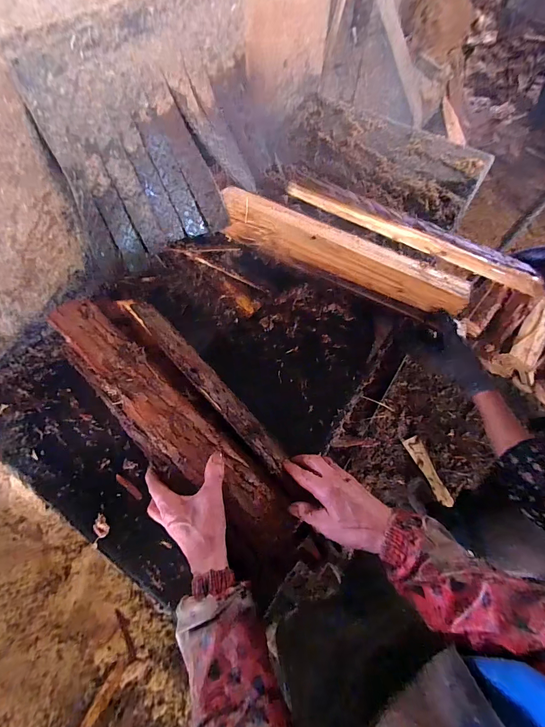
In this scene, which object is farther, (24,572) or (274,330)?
(24,572)

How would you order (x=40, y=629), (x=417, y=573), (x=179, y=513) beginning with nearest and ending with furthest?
(x=417, y=573) → (x=179, y=513) → (x=40, y=629)

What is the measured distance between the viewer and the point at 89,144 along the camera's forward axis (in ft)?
1.53

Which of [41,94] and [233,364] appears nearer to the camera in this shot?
[41,94]

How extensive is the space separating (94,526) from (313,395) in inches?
14.89

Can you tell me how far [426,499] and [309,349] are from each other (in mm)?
1013

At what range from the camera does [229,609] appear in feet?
1.18

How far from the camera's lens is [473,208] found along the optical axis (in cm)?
185.0

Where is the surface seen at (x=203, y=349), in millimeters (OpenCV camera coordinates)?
(-123, -26, 592)

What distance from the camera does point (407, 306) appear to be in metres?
0.62

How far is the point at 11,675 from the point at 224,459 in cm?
125.4

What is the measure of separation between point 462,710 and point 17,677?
139.6cm

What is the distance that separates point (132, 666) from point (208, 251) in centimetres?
124.9

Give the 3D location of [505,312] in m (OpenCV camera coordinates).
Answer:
(0.865, -0.192, 1.260)

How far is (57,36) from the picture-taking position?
0.37 metres

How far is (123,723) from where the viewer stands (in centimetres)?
101.0

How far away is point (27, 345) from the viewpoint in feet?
1.87

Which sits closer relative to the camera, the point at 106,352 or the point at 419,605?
the point at 419,605

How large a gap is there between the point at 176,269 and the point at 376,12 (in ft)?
5.54

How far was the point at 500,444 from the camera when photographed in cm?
51.1

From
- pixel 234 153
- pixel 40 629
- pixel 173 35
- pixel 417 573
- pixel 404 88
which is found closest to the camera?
pixel 417 573

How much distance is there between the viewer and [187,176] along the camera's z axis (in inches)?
22.98

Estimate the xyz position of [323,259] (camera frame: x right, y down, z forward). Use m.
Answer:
(0.094, -0.193, 0.617)
